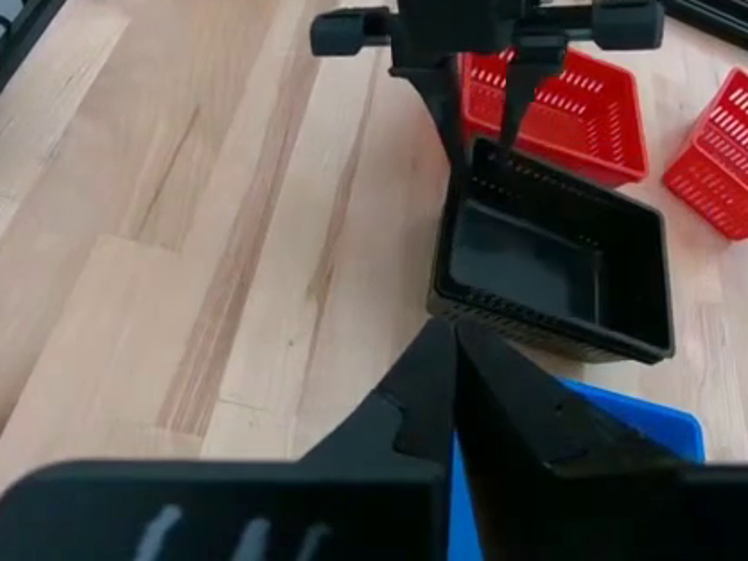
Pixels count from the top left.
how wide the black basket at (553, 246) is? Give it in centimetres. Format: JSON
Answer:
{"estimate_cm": 15.6}
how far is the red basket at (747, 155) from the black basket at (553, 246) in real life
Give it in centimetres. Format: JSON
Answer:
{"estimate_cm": 28.4}
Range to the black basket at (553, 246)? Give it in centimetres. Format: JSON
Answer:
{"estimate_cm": 44.3}
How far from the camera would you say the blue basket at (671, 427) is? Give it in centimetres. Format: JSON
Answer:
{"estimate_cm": 33.3}
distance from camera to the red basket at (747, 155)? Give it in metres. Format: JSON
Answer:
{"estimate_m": 0.581}
